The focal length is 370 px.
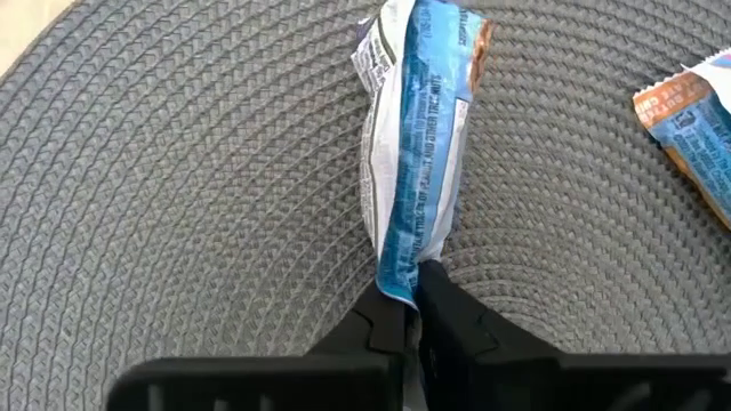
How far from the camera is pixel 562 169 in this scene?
12.4 cm

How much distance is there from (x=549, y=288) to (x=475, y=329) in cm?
7.1

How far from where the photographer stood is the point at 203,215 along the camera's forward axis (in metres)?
0.119

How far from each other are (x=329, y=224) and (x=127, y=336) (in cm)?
7.3

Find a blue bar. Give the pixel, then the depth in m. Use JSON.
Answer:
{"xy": [417, 160], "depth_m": 0.091}

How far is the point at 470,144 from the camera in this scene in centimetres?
12.2

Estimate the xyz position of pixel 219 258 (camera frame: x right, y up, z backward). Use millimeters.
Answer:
(-48, -16, -118)

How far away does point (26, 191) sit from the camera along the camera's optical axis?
0.116 meters

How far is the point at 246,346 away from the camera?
117 millimetres

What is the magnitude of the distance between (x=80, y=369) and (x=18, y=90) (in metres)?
0.091

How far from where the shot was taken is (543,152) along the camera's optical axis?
124mm

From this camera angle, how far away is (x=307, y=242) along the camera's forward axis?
0.393 feet

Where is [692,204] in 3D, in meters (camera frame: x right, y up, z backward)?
(0.108, 0.001, -0.122)

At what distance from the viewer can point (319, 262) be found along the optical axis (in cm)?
12.0

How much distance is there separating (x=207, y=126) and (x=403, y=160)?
69mm
